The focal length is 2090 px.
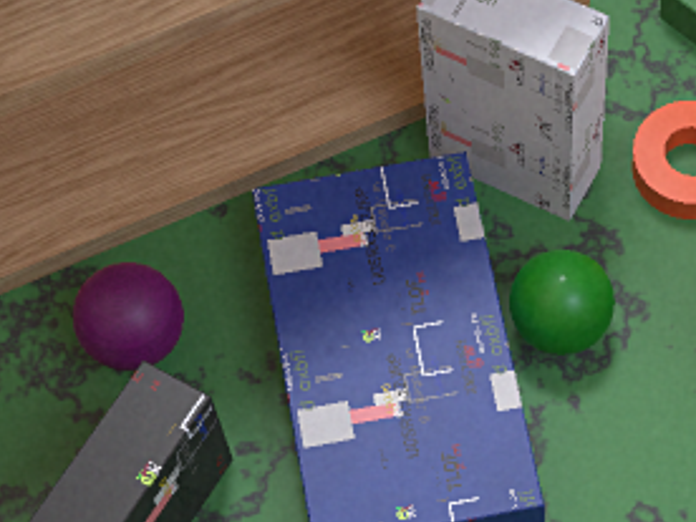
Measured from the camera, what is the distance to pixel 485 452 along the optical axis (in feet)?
3.51

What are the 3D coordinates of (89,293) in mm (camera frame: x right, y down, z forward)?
(-134, 18, 1111)

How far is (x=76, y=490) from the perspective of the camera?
40.36 inches

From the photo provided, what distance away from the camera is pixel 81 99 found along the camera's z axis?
1209 mm

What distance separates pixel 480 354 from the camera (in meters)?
1.10

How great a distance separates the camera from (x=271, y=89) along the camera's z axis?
120.3 centimetres

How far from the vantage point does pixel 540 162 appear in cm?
112.8

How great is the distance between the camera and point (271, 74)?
120.8 cm

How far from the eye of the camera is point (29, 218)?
1177 mm

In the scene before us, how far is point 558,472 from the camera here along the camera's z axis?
3.609ft

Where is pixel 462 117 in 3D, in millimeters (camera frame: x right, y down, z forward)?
(62, -78, 1131)
